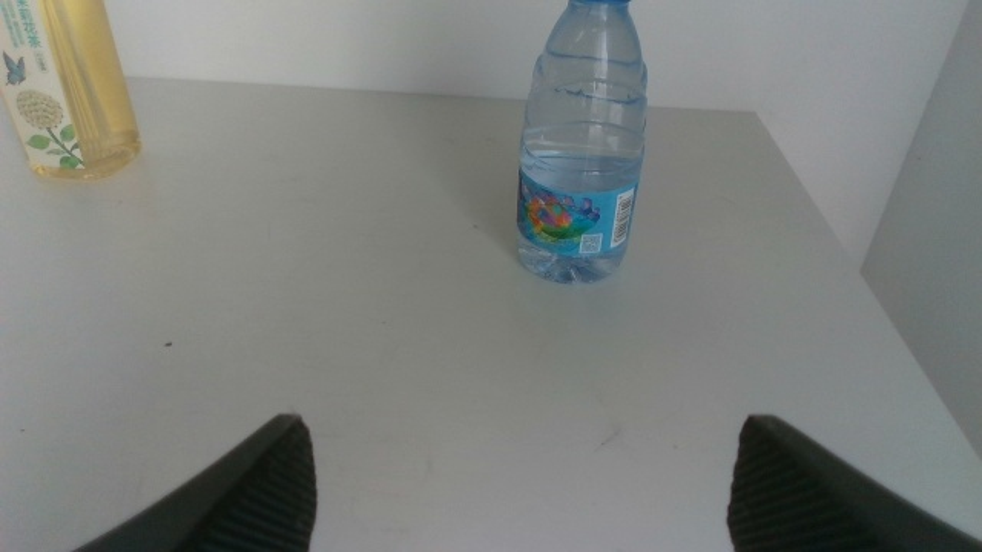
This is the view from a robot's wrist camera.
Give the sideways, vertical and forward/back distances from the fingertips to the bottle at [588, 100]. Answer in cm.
3.9 right, 3.4 up, 24.3 forward
